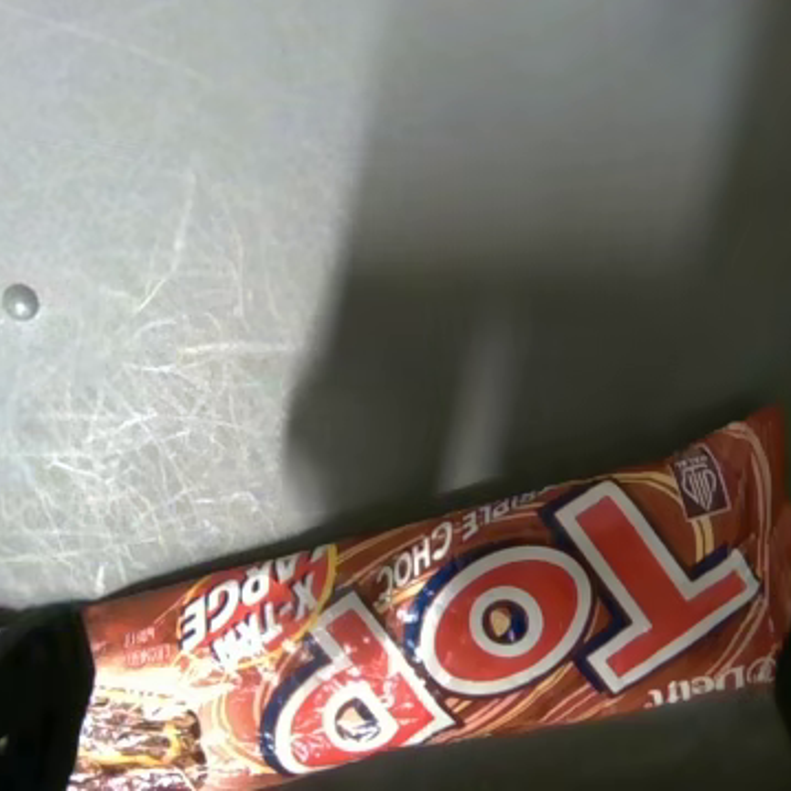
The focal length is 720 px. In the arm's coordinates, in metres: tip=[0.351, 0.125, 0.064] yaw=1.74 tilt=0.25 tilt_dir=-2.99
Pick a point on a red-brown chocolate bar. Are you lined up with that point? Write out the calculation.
Red-brown chocolate bar: pixel (243, 688)
Where the gripper would land: (421, 546)
Gap right in the picture ≈ -0.033 m
Gap up in the picture ≈ -0.027 m
Picture right, in the arm's axes = (cos(yaw), sin(yaw)) = (cos(1.74), sin(1.74)) = (-0.168, 0.986)
Picture up, in the arm's axes = (-sin(yaw), cos(yaw)) = (-0.986, -0.168)
Move = gap right × picture right + gap up × picture up = -0.033 × (-0.168, 0.986) + (-0.027) × (-0.986, -0.168) = (0.032, -0.028) m
New position = tip + move = (0.351, 0.125) + (0.032, -0.028) = (0.383, 0.097) m
Distance to move = √(0.032² + (-0.028)²) = 0.043 m
Lined up (within 0.02 m)? 0.043 ≥ 0.02, so no
